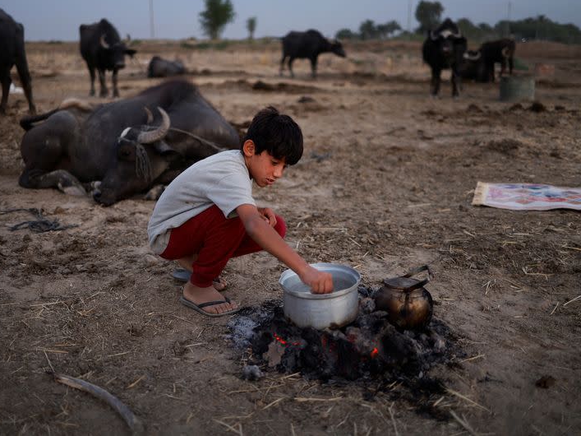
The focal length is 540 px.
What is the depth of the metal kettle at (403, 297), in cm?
270.7
